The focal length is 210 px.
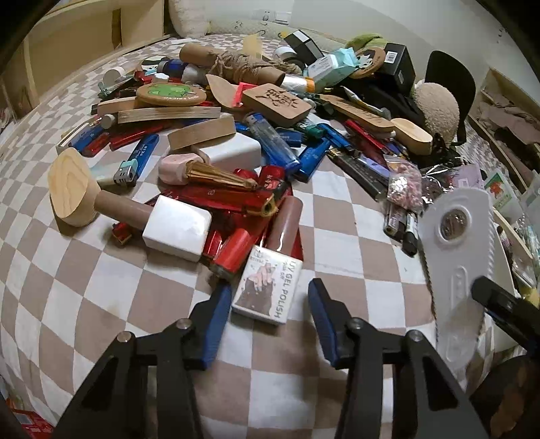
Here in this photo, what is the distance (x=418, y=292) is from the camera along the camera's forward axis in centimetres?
13.9

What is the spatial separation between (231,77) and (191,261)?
0.942ft

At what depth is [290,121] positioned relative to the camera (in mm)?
211

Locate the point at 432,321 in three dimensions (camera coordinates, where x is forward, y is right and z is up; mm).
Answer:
(123, 141, -77)

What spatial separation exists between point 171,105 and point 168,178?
0.368 ft

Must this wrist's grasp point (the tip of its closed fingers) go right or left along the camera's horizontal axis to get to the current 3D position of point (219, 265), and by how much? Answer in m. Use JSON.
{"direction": "left", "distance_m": 0.025}

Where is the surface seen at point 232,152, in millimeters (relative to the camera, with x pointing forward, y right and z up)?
(161, -29, 65)

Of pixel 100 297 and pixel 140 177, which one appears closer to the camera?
pixel 100 297

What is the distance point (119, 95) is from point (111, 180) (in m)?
0.18

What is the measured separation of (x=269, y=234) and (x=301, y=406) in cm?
10.9

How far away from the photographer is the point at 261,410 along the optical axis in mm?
83

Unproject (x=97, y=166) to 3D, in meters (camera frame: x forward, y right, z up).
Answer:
(0.159, -0.184, 0.071)

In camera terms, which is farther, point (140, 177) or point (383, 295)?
point (140, 177)

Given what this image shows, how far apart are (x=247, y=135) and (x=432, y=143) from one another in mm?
262

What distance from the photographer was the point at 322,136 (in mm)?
239

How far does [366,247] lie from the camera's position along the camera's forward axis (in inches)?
6.25

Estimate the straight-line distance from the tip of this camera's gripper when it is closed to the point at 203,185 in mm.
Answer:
83

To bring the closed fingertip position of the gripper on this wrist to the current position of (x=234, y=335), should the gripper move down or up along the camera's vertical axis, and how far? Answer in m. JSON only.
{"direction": "down", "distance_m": 0.024}

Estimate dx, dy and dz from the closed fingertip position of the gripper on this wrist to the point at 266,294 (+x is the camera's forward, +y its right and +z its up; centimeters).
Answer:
(-2.4, -0.1, 0.1)

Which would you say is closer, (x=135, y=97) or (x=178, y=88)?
(x=135, y=97)

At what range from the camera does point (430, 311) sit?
129mm

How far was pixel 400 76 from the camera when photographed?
0.802 ft

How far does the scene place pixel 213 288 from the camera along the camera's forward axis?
122 mm

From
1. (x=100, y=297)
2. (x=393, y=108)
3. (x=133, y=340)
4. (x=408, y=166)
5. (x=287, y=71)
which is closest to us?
(x=133, y=340)

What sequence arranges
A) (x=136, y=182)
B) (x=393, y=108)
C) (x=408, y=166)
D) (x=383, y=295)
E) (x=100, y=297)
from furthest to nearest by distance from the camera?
1. (x=393, y=108)
2. (x=408, y=166)
3. (x=136, y=182)
4. (x=383, y=295)
5. (x=100, y=297)

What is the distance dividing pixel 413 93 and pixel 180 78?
45.5cm

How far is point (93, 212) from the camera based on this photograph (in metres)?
0.12
